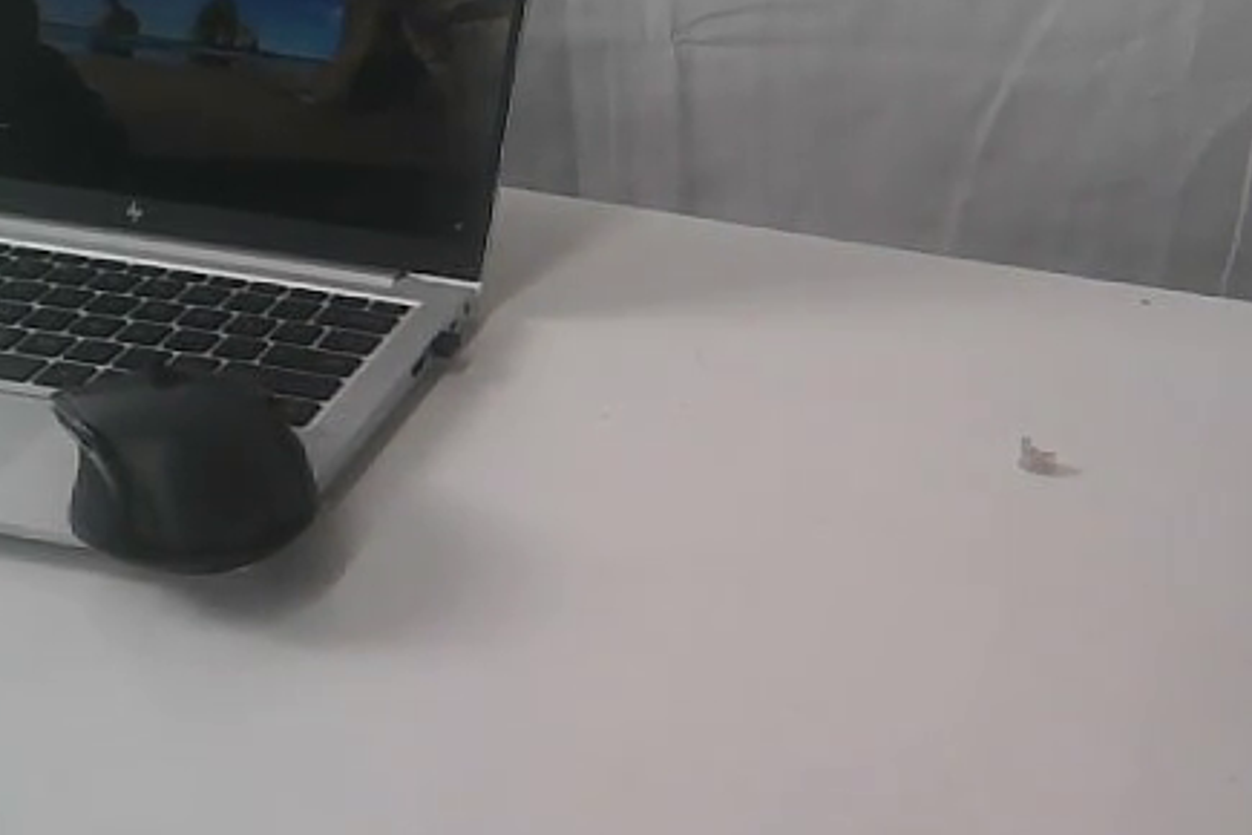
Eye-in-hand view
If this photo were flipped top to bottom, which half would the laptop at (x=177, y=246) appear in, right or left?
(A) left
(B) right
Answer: (A) left
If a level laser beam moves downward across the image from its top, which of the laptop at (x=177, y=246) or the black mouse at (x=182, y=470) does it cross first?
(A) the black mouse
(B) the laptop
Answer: (B) the laptop
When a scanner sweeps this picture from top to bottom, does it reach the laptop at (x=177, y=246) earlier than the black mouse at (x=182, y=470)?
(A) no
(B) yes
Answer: (B) yes
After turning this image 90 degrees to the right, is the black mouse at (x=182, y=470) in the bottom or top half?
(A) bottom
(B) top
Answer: (B) top
